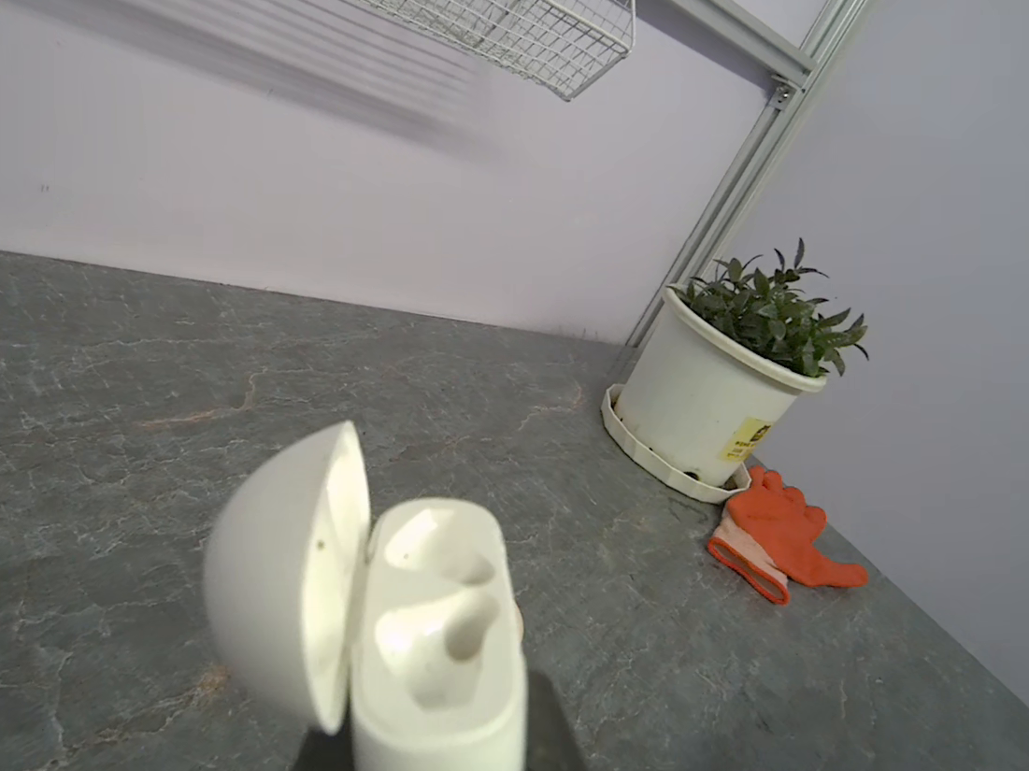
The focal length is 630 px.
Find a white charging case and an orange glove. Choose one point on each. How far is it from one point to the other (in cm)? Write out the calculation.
White charging case: pixel (359, 613), depth ≈ 8.1 cm
Orange glove: pixel (770, 512), depth ≈ 61.3 cm
Gap in the image plane ≈ 36.2 cm
Depth gap = 61.3 - 8.1 = 53.2 cm
Distance = √(gap in the image plane² + depth gap²) = √(36.2² + 53.2²) = 64.3 cm
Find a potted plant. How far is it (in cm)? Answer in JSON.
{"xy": [745, 345], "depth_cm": 57.5}
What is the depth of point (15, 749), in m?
0.236
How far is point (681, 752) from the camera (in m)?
0.360
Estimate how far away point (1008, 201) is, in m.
0.648
